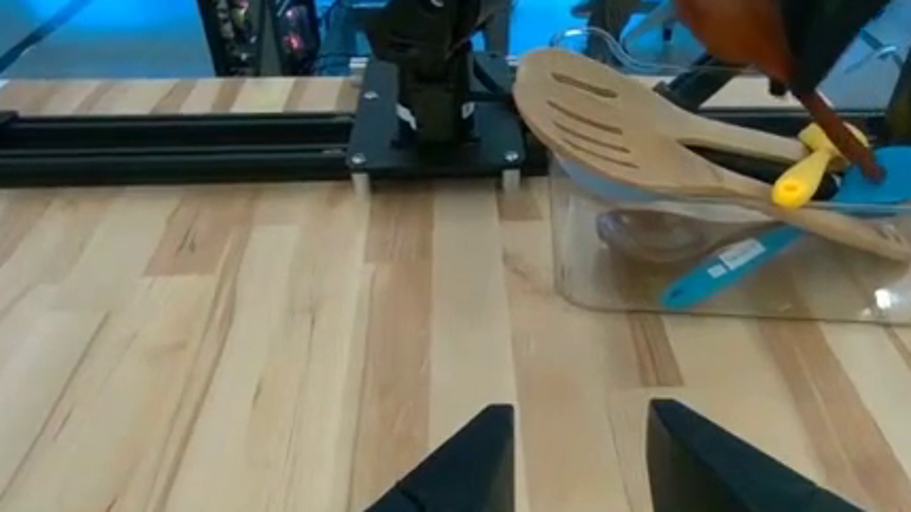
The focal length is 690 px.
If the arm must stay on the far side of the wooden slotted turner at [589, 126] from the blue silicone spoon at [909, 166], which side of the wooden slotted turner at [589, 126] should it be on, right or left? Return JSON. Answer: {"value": "left"}
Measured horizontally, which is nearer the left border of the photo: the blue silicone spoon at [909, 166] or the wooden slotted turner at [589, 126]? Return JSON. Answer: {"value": "the wooden slotted turner"}
